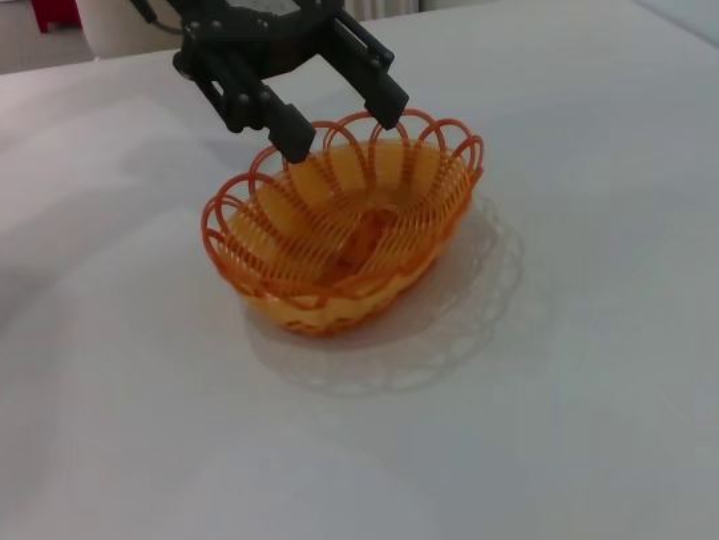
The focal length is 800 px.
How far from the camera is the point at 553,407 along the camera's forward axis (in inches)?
12.98

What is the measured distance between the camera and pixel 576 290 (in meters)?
0.394

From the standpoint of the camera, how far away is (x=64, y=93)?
2.148ft

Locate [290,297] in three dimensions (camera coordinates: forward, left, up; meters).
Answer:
(0.351, 0.030, -0.012)

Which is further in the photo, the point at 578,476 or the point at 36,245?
the point at 36,245

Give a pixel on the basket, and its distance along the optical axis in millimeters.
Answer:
(343, 230), 438 millimeters

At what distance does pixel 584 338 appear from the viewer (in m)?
0.364

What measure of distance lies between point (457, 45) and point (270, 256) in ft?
1.140

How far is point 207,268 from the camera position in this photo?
0.432 meters

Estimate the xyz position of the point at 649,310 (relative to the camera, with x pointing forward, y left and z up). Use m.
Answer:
(0.377, -0.135, -0.019)

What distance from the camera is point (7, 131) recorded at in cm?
60.1

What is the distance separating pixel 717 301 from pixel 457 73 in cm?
31.7

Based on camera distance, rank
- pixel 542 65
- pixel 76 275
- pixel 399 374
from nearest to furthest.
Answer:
1. pixel 399 374
2. pixel 76 275
3. pixel 542 65

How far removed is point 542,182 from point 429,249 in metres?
0.144

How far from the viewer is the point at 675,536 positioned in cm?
27.7

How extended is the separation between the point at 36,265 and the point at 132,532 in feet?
0.670

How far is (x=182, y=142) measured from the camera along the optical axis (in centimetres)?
56.4

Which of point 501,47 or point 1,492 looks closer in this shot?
point 1,492
